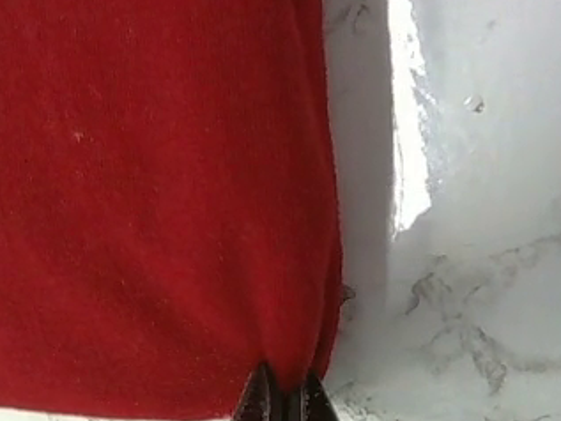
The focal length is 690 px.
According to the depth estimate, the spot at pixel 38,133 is 0.142 m from the camera.
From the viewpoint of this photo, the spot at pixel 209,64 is 0.117 m away.
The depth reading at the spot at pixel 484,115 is 0.111 m.
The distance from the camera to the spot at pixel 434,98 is 0.114 m.
